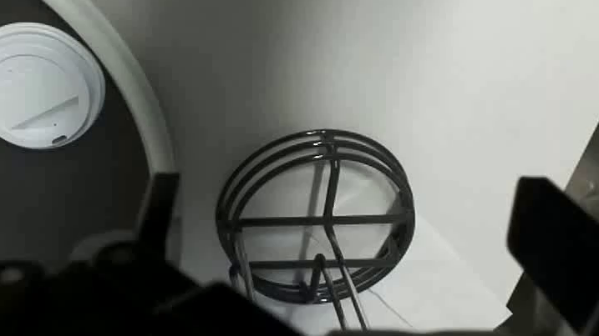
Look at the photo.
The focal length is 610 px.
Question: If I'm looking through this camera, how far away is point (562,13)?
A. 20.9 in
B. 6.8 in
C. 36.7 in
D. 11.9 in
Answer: A

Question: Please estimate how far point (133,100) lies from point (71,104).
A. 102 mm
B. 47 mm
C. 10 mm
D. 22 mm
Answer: B

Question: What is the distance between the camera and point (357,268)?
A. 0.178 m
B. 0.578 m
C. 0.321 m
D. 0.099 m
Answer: B

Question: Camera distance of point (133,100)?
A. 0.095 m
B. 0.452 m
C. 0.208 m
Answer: B

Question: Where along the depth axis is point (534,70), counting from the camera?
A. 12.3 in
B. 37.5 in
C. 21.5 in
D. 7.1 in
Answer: C

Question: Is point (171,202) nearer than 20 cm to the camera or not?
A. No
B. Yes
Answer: B

